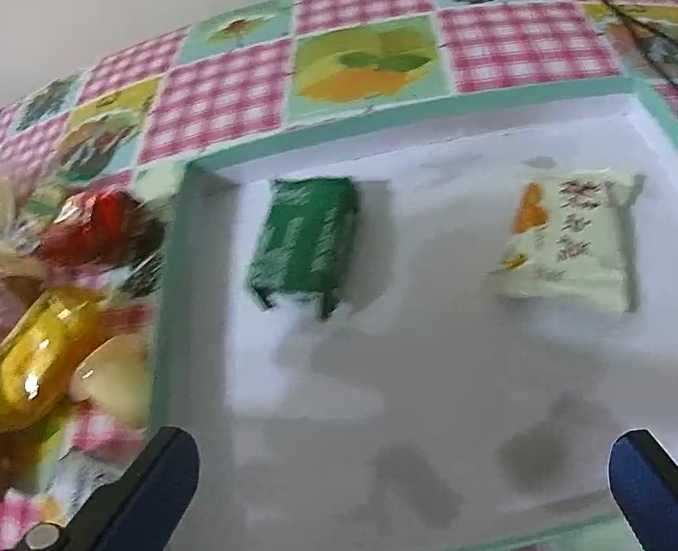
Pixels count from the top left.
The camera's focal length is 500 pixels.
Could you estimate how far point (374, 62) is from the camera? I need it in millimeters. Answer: ~346 mm
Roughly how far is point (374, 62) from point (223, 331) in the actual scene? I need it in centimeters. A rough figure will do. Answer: ~23 cm
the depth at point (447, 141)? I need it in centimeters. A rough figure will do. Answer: ~29 cm
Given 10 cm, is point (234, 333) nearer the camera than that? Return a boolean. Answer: false
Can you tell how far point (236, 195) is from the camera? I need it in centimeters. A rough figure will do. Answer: ~31 cm
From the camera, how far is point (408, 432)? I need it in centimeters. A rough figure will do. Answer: ~20 cm
